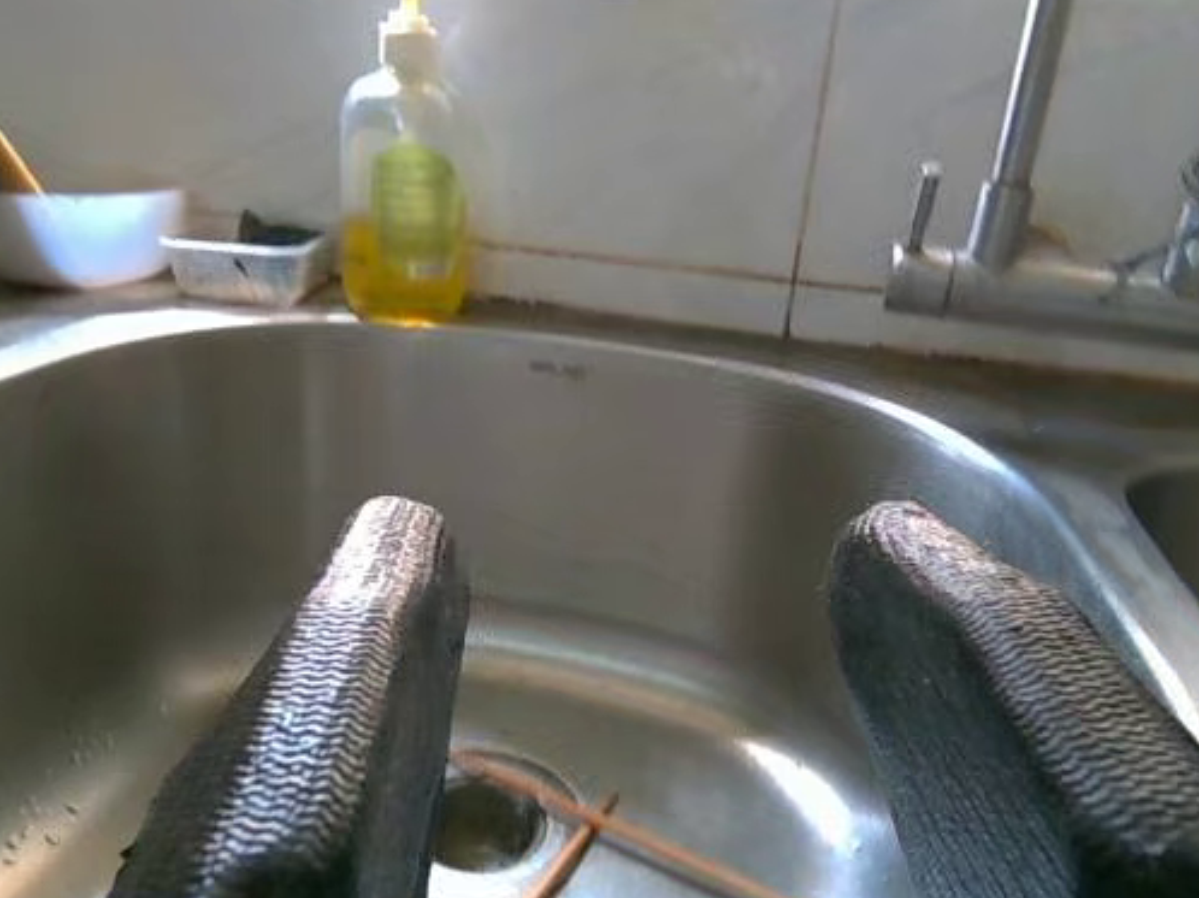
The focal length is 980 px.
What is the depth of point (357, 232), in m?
0.529
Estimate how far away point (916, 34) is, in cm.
48.7
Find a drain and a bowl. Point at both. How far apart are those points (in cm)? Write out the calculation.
Drain: at (494, 841), depth ≈ 47.0 cm
Bowl: at (39, 239), depth ≈ 51.7 cm
Gap in the image plane ≈ 38.6 cm
Depth gap = 51.7 - 47.0 = 4.7 cm
Total distance = sqrt(gap in the image plane^2 + depth gap^2) = sqrt(38.6^2 + 4.7^2) = 38.9 cm
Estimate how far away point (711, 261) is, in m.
0.551
